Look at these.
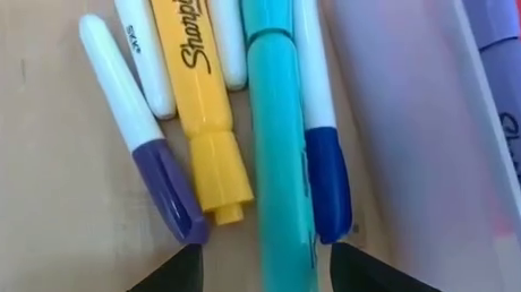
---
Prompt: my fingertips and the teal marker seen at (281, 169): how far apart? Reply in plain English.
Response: About 2.8 cm.

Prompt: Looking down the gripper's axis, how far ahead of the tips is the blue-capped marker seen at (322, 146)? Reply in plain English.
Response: 1.9 cm forward.

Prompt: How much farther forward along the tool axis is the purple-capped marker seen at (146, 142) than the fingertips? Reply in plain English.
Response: 2.1 cm or so.

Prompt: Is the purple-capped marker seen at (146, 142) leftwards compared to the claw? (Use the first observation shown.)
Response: yes

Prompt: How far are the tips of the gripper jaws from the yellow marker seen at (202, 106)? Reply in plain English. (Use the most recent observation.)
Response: Around 5.3 cm, I'd say.

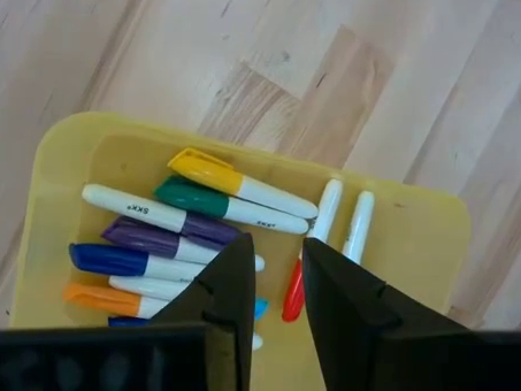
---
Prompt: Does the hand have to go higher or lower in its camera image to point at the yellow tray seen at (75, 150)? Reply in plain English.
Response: Up, toward the yellow tray seen at (75, 150).

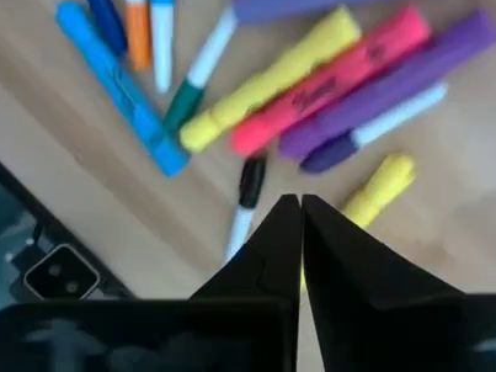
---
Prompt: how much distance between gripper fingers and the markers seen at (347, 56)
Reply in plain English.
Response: approx 11.1 cm

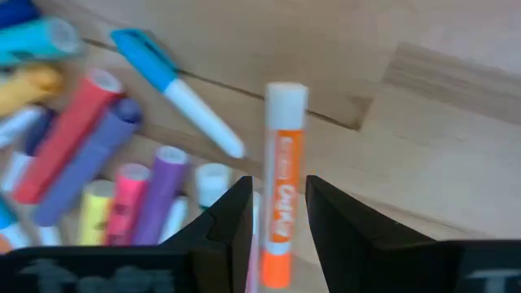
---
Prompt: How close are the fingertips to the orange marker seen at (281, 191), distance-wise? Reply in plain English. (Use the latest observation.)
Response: It's 2.8 cm.

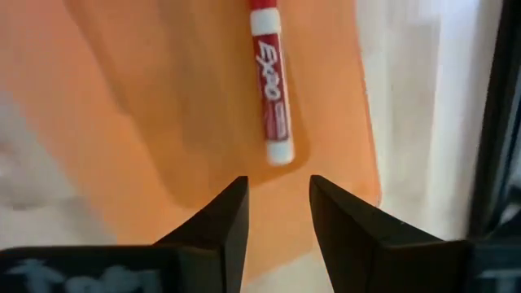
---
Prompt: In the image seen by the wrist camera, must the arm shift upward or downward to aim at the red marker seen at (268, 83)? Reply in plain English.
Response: That's a move up.

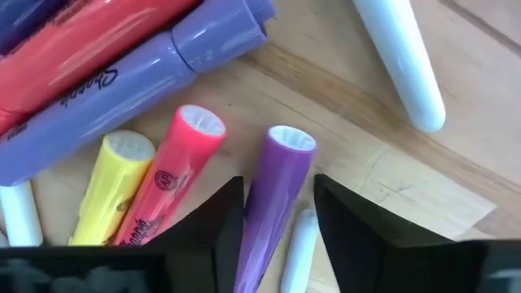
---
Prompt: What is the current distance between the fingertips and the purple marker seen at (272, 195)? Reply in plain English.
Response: Around 1.9 cm, I'd say.

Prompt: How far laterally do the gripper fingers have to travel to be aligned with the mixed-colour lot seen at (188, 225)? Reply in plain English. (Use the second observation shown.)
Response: Looks like 4.1 cm to the left.

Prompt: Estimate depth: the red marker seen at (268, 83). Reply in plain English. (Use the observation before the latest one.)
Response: 15.7 cm from the camera.

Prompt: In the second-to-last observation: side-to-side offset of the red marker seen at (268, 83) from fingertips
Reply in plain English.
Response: Around 0.5 cm to the left.

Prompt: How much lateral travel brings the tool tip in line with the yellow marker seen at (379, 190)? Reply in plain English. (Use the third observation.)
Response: About 5.0 cm to the right.

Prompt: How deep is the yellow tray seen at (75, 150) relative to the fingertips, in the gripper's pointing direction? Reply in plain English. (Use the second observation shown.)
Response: 8.0 cm in the pointing direction.

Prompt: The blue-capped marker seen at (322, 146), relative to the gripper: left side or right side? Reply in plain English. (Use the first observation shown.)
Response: That's right.

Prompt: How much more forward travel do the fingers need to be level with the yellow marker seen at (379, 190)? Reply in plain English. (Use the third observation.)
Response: About 10.0 cm along the axis.

